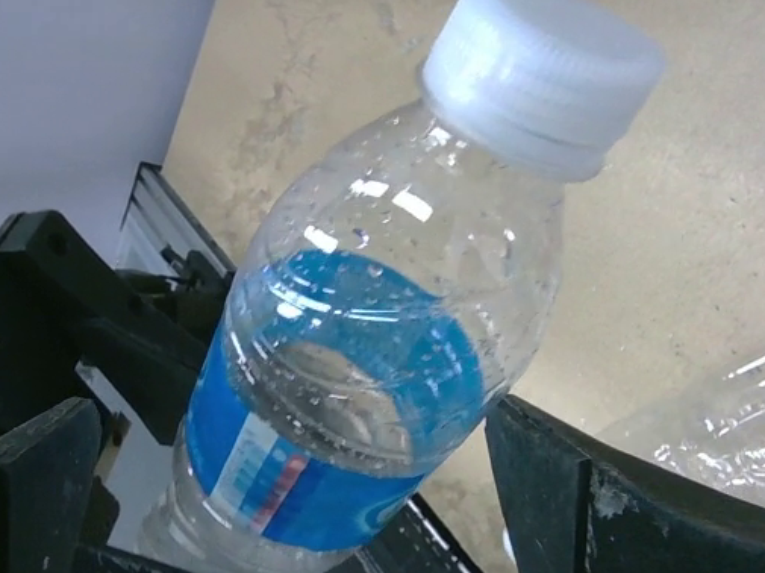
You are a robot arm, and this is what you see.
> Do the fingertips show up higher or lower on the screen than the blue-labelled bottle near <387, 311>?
Lower.
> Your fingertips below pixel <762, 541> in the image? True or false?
False.
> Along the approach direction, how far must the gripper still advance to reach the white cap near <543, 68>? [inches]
0.7
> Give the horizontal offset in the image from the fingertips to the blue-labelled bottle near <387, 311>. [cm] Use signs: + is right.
+1.9
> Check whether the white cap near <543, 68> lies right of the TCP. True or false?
True.
